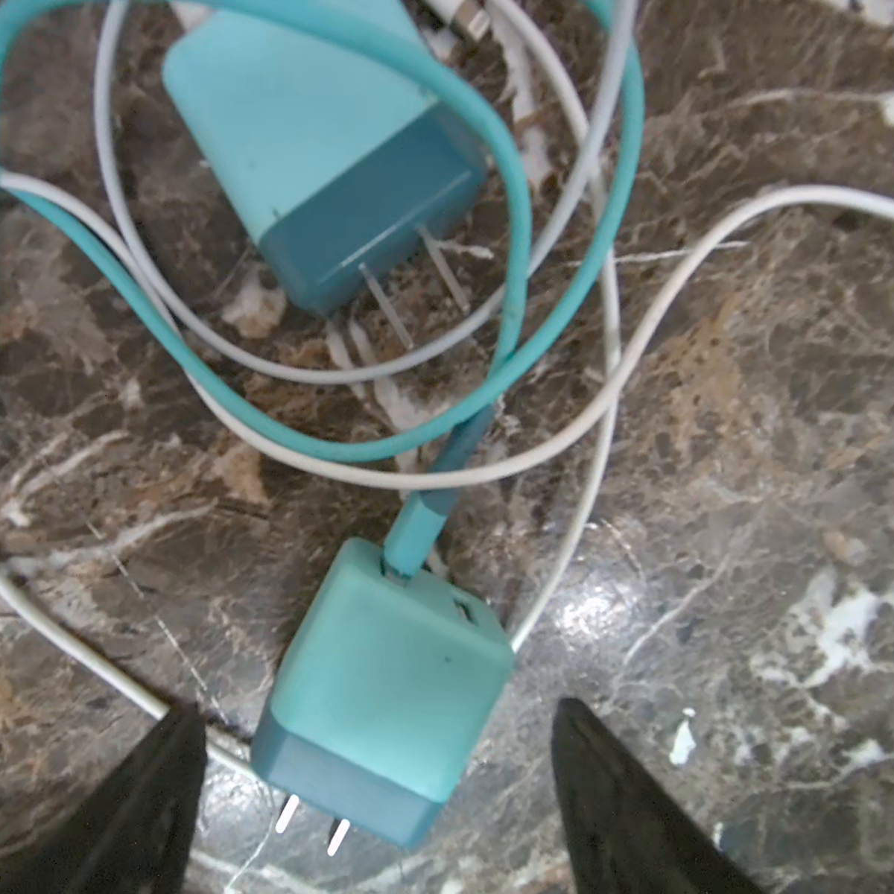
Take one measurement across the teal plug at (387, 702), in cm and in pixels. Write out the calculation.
Actual size ≈ 4.1 cm
Edges: (287, 651), (473, 747)
Size in pixels = √((473 − 287)² + (747 − 651)²) = 209 px
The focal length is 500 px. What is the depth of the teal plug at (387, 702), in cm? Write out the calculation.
Distance = focal length × actual size ÷ size in pixels = 500 × 4.1 ÷ 209 = 9.8 cm
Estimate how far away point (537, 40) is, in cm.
10.1
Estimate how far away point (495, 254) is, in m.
0.109
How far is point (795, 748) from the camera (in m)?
0.129
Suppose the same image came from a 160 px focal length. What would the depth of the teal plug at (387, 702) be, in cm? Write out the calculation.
Distance = focal length × actual size ÷ size in pixels = 160 × 4.1 ÷ 209 = 3.1 cm
